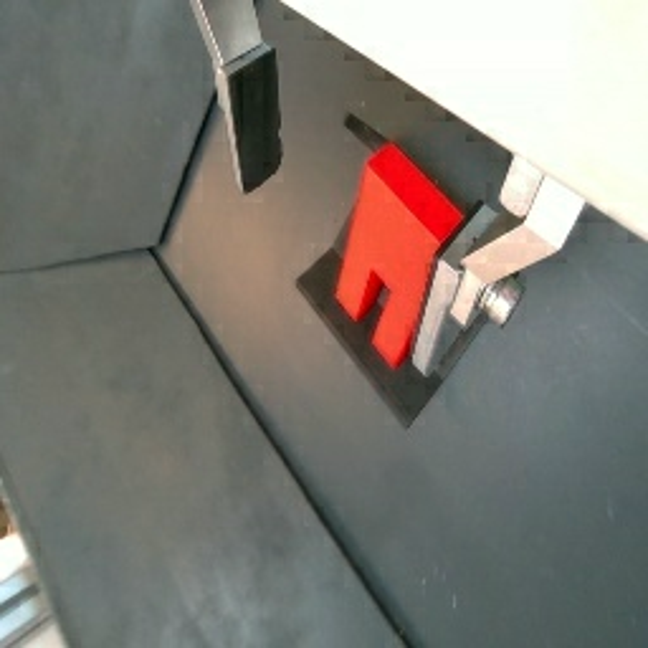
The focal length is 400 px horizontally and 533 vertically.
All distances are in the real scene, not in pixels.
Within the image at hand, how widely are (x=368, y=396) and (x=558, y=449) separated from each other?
138 millimetres

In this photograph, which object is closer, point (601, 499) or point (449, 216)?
point (449, 216)

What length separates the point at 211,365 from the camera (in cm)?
40.0

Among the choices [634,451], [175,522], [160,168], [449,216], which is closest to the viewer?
[449,216]

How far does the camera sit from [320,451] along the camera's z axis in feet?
1.178

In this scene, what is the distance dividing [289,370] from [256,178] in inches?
8.71

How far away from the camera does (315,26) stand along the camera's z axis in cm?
32.4

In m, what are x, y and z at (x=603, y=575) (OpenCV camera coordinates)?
(0.188, 0.124, 0.256)

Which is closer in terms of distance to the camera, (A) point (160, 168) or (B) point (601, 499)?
(B) point (601, 499)

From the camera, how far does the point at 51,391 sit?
1.274 feet

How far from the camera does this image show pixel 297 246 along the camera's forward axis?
35.2cm

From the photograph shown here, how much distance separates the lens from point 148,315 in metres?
0.419

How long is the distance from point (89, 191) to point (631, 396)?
0.478 m

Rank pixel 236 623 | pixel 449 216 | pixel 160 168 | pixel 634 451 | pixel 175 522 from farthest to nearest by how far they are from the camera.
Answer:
pixel 160 168 > pixel 175 522 > pixel 236 623 > pixel 634 451 > pixel 449 216

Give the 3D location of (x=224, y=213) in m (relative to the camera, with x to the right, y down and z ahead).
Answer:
(-0.092, -0.082, 0.391)

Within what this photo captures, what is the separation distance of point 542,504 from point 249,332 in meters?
0.267

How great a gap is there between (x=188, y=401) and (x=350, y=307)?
18.8 cm

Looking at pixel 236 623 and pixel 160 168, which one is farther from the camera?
pixel 160 168

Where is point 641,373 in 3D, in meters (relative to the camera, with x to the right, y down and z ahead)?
(0.197, 0.022, 0.237)

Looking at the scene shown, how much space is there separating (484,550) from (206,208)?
33.9 centimetres

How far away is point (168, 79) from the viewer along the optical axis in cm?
36.5

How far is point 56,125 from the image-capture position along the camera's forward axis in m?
0.376

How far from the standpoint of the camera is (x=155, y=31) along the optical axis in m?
0.348
